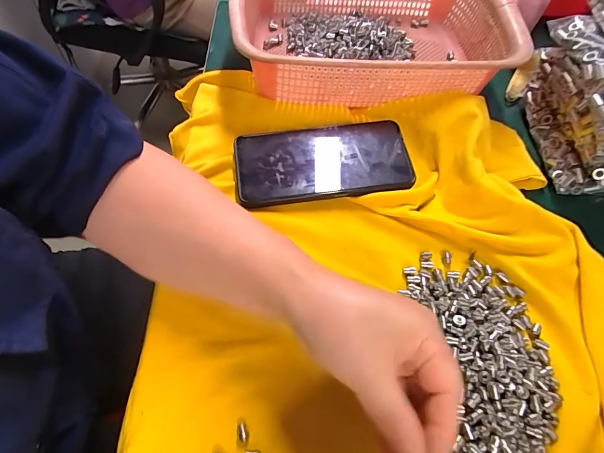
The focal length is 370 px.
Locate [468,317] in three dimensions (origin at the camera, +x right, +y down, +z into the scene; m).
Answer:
(0.125, 0.069, 0.285)

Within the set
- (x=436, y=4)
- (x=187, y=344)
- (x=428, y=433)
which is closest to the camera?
(x=428, y=433)

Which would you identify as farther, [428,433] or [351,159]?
[351,159]

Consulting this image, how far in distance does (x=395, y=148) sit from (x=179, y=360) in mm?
264

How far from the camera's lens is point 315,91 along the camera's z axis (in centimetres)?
37.1

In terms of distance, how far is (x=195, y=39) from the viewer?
3.185 ft

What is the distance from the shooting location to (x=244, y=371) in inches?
10.11

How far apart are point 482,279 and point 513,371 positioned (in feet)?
0.242

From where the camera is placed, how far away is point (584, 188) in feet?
1.190

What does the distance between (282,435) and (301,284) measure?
4.19 inches

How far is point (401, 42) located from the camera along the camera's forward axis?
0.450 metres

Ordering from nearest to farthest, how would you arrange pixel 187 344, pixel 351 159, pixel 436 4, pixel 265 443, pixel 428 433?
pixel 428 433
pixel 265 443
pixel 187 344
pixel 351 159
pixel 436 4

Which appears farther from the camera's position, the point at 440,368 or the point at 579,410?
the point at 579,410

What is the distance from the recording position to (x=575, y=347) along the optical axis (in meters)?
0.291

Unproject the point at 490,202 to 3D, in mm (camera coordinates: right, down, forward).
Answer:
(158, -20, 319)

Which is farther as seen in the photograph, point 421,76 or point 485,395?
point 421,76

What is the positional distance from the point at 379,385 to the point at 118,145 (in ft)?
0.733

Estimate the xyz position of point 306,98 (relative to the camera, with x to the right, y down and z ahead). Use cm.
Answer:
(0.4, -13.2, 38.0)

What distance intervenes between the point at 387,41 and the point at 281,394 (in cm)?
40.8

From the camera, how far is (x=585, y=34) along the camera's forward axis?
0.347 metres

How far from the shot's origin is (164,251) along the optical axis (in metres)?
0.245

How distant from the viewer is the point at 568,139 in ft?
1.222

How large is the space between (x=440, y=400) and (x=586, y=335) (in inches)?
7.26
